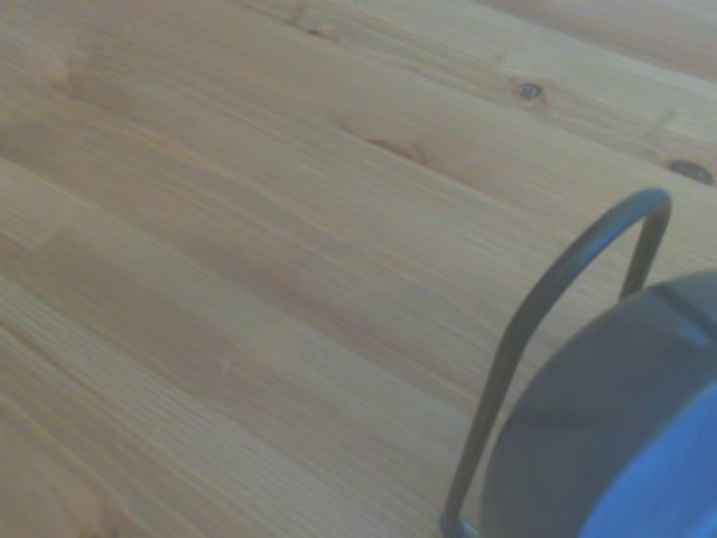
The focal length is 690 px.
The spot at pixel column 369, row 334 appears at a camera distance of 26.9 centimeters.
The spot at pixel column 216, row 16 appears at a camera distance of 37.4 centimeters.
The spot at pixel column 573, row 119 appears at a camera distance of 31.1 centimeters.
